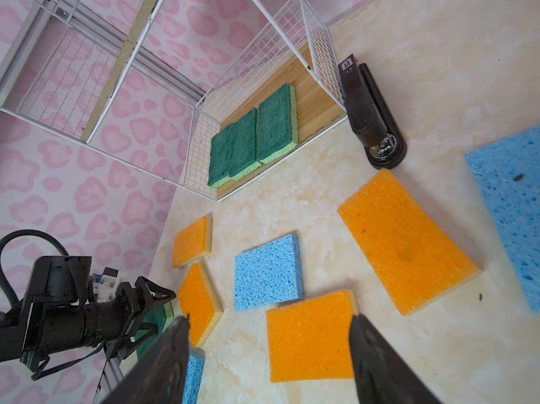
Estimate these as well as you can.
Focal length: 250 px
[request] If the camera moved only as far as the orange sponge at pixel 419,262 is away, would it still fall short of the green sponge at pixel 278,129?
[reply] yes
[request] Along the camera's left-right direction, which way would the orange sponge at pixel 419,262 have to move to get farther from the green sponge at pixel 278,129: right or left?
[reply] right
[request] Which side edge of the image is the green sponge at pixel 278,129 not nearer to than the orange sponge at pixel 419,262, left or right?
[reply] right
